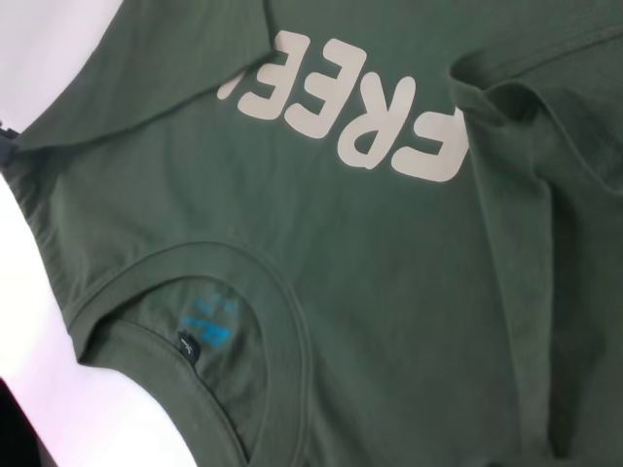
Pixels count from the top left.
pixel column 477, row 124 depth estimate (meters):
0.271
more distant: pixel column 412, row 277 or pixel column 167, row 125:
pixel column 167, row 125
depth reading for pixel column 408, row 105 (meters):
0.299
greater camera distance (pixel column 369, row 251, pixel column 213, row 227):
pixel column 213, row 227
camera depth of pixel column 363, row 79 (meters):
0.320
